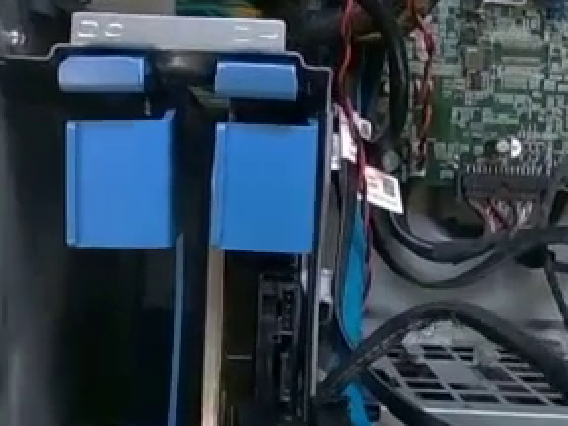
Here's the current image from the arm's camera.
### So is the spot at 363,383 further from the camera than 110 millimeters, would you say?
yes

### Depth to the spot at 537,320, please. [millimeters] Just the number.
314

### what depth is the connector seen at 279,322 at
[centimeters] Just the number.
16.4

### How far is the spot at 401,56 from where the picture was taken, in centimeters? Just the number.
23.2

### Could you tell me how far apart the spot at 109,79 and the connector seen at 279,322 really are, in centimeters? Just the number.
6.1

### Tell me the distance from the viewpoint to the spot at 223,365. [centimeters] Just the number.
16.4

